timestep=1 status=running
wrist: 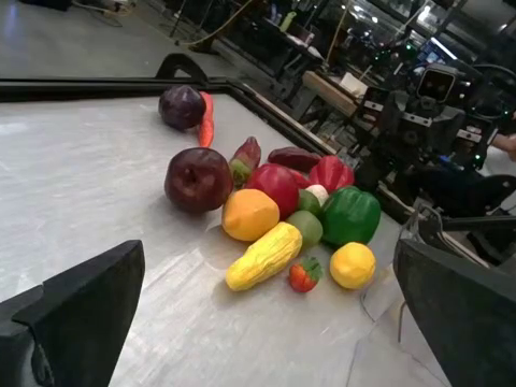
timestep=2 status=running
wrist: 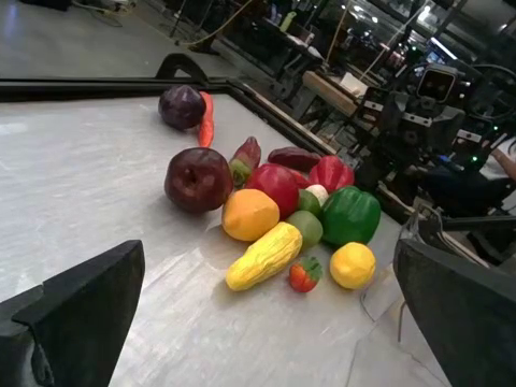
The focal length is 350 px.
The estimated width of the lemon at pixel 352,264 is 55mm.
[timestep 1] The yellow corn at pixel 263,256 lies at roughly 323mm from the camera.
